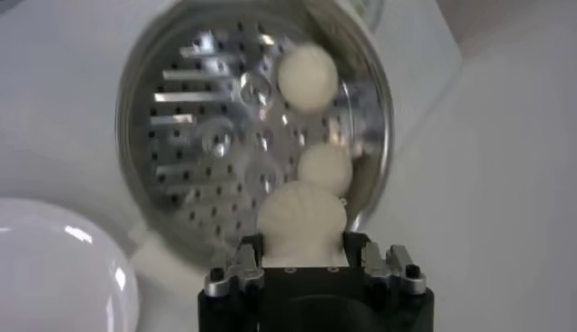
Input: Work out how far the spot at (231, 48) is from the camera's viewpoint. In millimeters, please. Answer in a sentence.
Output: The camera's distance to the spot at (231, 48) comes out to 335 mm.
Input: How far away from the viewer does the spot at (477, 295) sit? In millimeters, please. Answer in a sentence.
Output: Looking through the camera, the spot at (477, 295) is about 433 mm away.
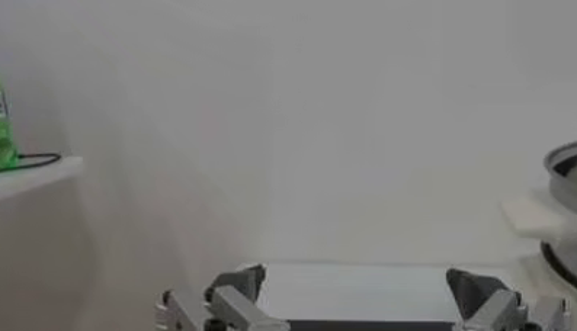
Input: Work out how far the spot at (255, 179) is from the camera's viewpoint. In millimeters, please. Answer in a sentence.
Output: The camera's distance to the spot at (255, 179) comes out to 762 mm.
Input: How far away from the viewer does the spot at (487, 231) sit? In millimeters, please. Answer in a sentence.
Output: Looking through the camera, the spot at (487, 231) is about 658 mm away.
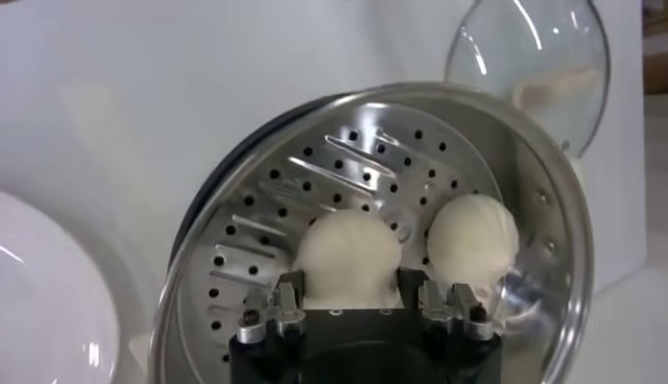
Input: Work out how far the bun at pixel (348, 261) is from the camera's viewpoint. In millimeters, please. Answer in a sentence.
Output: The camera's distance to the bun at pixel (348, 261) comes out to 227 mm.
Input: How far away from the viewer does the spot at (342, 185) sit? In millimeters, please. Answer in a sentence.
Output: Looking through the camera, the spot at (342, 185) is about 254 mm away.
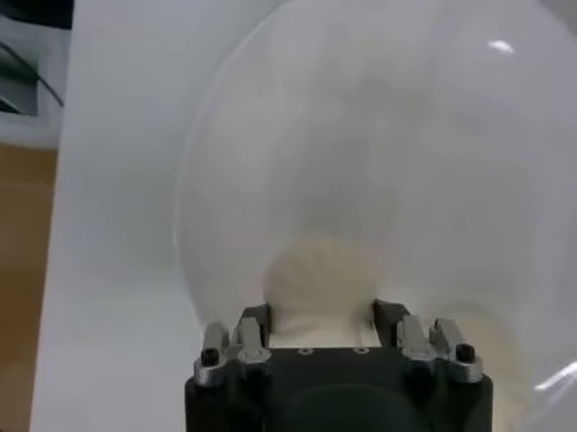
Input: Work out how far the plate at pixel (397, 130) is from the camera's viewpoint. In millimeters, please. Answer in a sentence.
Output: The camera's distance to the plate at pixel (397, 130) comes out to 261 mm.
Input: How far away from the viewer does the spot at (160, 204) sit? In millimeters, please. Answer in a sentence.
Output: Looking through the camera, the spot at (160, 204) is about 263 mm away.
